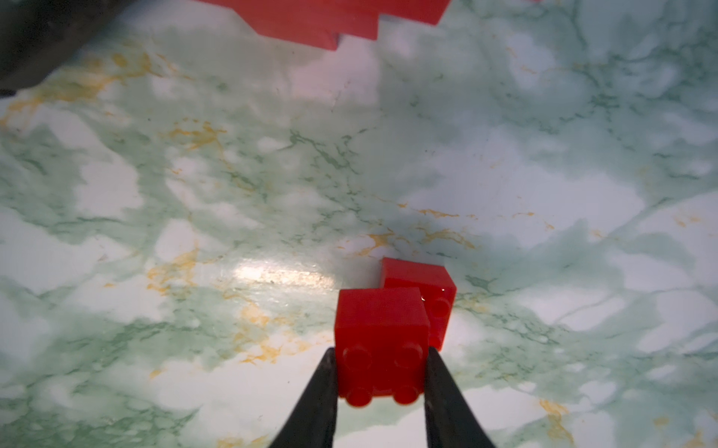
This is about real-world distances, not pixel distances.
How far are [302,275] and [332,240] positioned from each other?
2.3 cm

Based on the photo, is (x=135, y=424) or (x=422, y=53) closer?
(x=422, y=53)

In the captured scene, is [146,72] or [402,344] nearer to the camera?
[402,344]

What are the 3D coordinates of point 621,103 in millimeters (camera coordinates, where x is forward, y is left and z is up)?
(110, -109, 48)

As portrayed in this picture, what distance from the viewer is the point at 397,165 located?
11.4 cm

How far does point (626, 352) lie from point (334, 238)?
17.6cm

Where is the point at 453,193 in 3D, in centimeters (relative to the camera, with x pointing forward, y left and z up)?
(11.8, -3.8, 1.1)

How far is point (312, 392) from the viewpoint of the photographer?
70 mm

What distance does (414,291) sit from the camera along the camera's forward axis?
96 mm

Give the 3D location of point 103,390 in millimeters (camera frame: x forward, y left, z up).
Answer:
(137, 148, -87)

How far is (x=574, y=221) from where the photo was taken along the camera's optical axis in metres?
0.123

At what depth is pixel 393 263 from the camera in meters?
0.120

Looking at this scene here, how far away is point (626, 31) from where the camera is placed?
4.06 inches

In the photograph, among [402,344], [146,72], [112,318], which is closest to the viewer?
[402,344]

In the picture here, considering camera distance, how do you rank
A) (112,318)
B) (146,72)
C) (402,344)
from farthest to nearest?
(112,318)
(146,72)
(402,344)

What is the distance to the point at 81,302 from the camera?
12.5cm

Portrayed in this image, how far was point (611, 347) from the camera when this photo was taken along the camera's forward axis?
141 millimetres

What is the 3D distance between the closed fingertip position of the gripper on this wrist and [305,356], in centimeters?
5.9

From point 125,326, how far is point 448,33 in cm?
20.1

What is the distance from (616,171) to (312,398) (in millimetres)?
155

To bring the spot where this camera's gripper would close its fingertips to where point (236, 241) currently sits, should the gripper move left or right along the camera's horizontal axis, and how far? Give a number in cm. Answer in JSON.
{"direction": "left", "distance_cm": 6.6}

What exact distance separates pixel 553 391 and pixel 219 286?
195 millimetres

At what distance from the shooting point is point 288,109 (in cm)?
10.7

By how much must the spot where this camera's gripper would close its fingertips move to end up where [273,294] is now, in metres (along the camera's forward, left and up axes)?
(0.032, 0.051, 0.015)

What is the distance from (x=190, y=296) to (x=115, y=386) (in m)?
0.070

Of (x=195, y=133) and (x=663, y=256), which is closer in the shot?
(x=195, y=133)

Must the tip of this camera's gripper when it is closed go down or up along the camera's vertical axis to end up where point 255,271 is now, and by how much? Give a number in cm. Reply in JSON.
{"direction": "up", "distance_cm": 2.7}
